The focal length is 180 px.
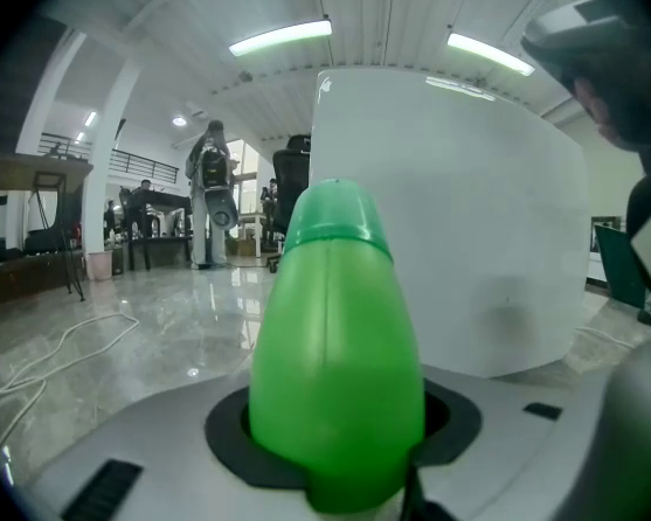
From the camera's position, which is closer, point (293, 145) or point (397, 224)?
point (397, 224)

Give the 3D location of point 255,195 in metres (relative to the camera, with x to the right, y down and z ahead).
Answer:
(-2.513, -2.319, 6.032)

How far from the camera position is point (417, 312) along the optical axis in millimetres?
257

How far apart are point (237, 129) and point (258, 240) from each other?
264.6 cm

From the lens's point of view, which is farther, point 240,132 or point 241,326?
point 240,132

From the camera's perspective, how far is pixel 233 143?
18.991 ft

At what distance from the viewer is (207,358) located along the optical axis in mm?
347

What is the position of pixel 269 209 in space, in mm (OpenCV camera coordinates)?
(-1413, -1279, 4339)

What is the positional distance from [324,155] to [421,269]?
9.04 inches

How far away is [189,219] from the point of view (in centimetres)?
222.1

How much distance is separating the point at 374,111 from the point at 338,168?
117 mm

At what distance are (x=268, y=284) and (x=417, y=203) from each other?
103.6cm

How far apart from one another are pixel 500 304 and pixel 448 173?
24.8 centimetres

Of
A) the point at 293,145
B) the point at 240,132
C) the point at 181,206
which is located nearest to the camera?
the point at 293,145

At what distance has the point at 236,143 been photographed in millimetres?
5810

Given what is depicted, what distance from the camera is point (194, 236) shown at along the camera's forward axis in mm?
1673

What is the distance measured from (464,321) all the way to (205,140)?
2384 mm

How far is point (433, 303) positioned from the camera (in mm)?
251

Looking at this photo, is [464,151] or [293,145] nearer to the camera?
[464,151]

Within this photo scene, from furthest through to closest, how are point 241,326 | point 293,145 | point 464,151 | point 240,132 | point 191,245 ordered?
1. point 240,132
2. point 191,245
3. point 293,145
4. point 241,326
5. point 464,151

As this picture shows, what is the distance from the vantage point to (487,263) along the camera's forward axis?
0.23 meters

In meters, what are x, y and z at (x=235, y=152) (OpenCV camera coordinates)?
(-3.445, -4.095, 5.899)

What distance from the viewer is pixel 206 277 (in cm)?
130.1
